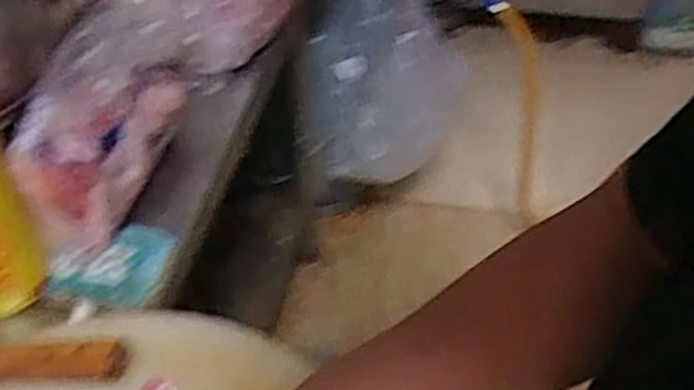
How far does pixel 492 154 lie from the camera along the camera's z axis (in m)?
1.93

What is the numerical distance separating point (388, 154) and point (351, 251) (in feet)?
1.01

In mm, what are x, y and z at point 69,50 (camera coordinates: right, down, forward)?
(-249, -129, 668)

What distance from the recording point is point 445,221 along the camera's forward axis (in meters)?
1.80

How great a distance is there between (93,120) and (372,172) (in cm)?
85.5

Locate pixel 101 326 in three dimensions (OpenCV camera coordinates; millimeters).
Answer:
(-186, 100, 557)

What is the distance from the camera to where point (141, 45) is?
72.8 cm

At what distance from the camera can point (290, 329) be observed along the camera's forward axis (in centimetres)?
147.4

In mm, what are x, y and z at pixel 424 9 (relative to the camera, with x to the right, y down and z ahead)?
(132, -319, 1328)

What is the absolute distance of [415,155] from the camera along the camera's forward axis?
149.7 centimetres

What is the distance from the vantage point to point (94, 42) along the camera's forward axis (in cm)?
68.2

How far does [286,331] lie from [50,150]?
2.947 ft

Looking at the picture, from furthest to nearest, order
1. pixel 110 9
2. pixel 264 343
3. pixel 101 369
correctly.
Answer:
pixel 110 9
pixel 264 343
pixel 101 369

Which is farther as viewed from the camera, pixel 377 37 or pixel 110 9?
pixel 377 37

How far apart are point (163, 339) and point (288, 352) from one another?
96mm

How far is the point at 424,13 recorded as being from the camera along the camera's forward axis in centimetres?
132.5

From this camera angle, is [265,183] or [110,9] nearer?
[110,9]

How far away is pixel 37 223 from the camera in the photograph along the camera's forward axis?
62.6 cm

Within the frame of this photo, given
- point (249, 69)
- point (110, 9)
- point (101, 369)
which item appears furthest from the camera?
point (249, 69)

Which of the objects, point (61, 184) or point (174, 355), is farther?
point (61, 184)

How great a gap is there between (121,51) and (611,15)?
5.264ft

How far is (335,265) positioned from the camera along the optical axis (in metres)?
1.64

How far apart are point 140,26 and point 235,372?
0.35m
